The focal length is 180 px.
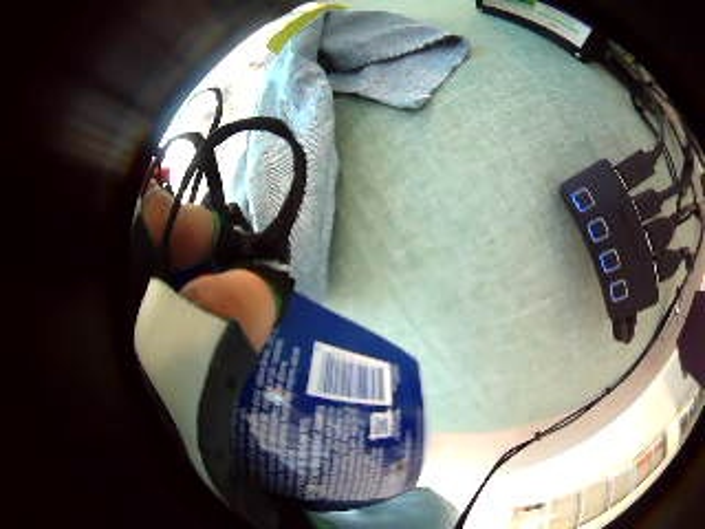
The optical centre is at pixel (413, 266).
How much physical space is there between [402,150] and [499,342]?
6.45 inches

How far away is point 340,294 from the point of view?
16.4 cm

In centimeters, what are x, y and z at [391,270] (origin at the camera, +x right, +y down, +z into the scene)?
(-1.7, 0.3, 13.9)

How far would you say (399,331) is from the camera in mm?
153

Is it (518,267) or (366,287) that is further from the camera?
(366,287)

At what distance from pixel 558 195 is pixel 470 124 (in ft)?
0.25

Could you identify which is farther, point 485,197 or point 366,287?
point 366,287

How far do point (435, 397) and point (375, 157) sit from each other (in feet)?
0.79

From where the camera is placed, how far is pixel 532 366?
0.402ft

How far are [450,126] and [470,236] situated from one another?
0.259 feet

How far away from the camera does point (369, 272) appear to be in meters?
0.15

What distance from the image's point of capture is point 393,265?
13.8 cm

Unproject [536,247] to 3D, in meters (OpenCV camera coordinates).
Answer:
(0.082, -0.012, 0.102)

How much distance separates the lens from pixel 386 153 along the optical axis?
4.56 inches

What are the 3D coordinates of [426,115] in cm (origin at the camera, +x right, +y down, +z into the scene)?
(0.9, -10.8, 9.9)

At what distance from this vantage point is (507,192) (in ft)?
0.33

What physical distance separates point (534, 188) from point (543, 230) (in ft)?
0.09

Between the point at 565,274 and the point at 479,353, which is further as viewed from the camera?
the point at 479,353

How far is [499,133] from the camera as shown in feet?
0.29

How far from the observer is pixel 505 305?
118 millimetres

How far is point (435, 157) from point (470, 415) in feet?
0.87
